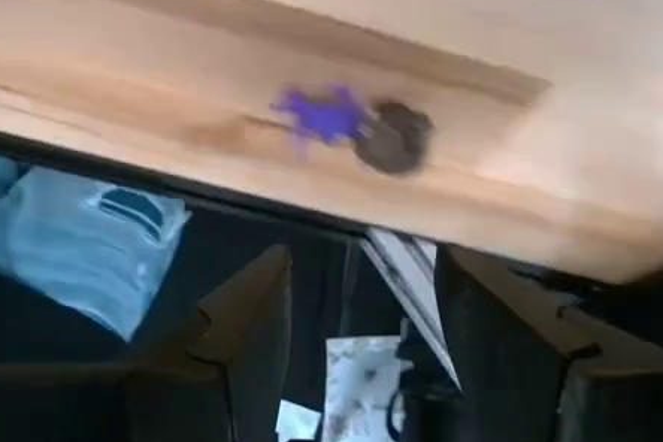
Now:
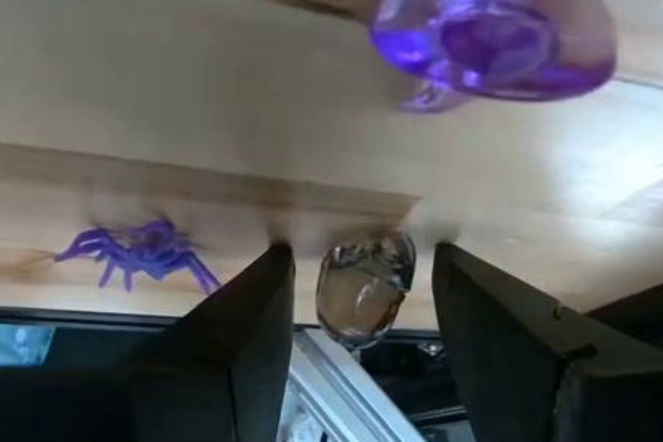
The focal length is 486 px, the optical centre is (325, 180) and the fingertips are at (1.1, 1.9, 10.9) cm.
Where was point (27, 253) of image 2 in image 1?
[232, 115]
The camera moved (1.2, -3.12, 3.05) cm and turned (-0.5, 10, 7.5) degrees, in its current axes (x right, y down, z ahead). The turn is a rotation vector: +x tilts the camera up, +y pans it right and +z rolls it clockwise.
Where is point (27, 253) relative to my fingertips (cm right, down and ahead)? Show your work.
Same point in image 1: (232, 115)
Lens distortion: small
With the camera's turn undone = (232, 115) rotated by (0.5, -10, -7.5) degrees = (132, 126)
Parallax in y = 126 - 253 = -127 px
Pixels from centre = 126 - 180 = -54 px
Depth = (focal length * move down - pixels from centre * move ahead) / parallax = (486 * (-3.12) - (-54) * 3.05) / (-127) = (-1516.32 - (-164.7)) / (-127) = -1351.62 / (-127) = 10.6 cm
Right of the camera = (x - centre x) * depth / focal length = (27 - 325) * 10.6 / 486 = -6.5 cm
Down from the camera = (y - centre y) * depth / focal length = (253 - 180) * 10.6 / 486 = 1.6 cm
Offset = (right, down, depth) - fingertips = (-6.5, 1.6, 10.6) - (1.1, 1.9, 10.9) = (-7.6, -0.3, -0.3) cm
Between the fingers? no
